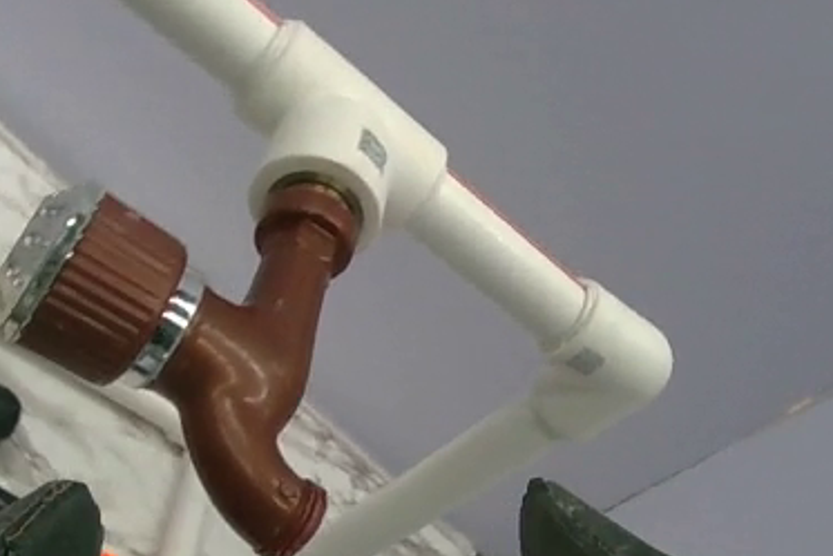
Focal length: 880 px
If the brown faucet near (101, 295) were pushed directly away from the white fitting near (329, 139), would it move to the right or left in the image?
=> left
Turning the photo 90 degrees so its left edge becomes the bottom, would the brown faucet near (101, 295) be above or below the gripper?
=> below
